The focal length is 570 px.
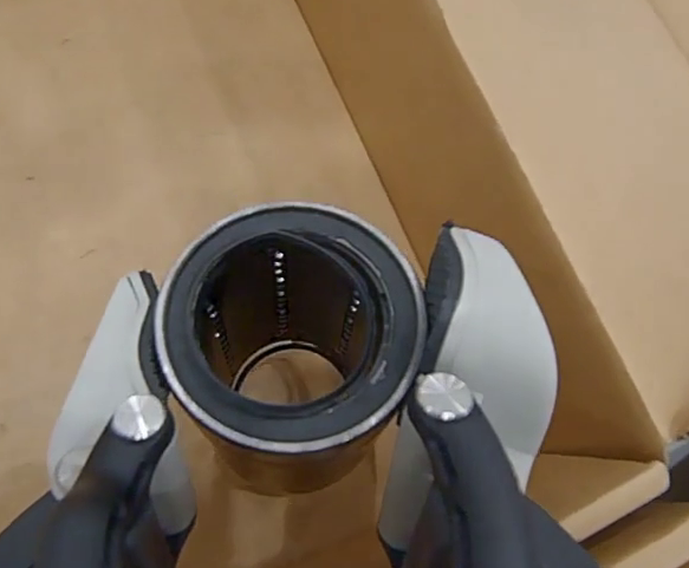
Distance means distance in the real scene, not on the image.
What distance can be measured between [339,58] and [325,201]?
0.183ft

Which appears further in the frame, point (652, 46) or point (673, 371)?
point (652, 46)

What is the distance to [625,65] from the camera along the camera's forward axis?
8.71 inches

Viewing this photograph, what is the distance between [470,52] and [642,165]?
72 mm

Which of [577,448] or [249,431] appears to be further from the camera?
[577,448]

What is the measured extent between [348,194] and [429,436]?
5.41 inches

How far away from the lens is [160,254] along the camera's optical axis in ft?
0.624

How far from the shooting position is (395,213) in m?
0.212

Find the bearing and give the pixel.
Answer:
(291, 356)

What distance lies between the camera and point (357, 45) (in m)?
0.201

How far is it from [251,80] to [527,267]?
0.127 metres

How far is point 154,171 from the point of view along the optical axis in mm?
198

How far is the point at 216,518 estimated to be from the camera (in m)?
0.170

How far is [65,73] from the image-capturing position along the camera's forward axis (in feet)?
0.659

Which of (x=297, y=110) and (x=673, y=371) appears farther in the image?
(x=297, y=110)

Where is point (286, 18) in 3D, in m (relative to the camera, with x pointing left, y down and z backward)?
(0.025, -0.108, -0.226)

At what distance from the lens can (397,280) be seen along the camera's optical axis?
108 millimetres

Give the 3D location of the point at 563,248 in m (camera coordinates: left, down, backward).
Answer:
(-0.055, -0.009, -0.148)
